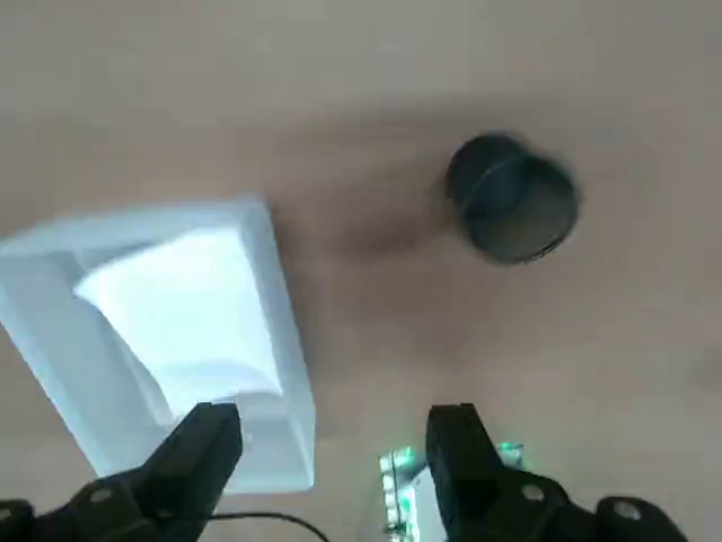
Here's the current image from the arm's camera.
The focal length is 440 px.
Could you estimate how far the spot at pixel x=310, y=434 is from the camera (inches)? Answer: The spot at pixel x=310, y=434 sits about 20.0 in away.
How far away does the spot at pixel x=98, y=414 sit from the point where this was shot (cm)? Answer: Close to 48.9 cm.
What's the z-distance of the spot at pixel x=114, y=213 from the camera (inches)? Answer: The camera is 17.0 in from the spot at pixel x=114, y=213.
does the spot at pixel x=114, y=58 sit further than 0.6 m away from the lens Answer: No.
